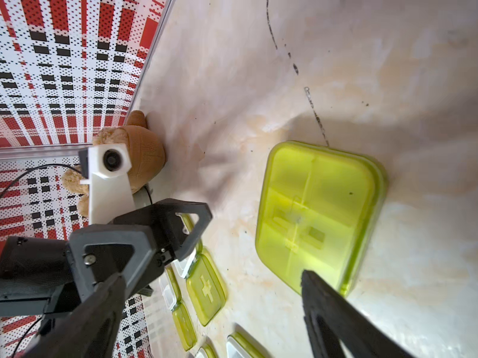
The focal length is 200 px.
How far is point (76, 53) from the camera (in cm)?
39.9
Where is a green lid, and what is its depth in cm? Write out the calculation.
Pixel: (323, 195)
Edges: (259, 209), (371, 232)
Span in the image = √((371 - 259)² + (232 - 209)²) = 114 px
Actual span ≈ 7.3 cm
Depth = focal length · actual span / span in the image = 200 · 7.3 / 114 = 12.8 cm
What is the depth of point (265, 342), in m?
0.21
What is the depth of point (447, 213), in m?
0.09
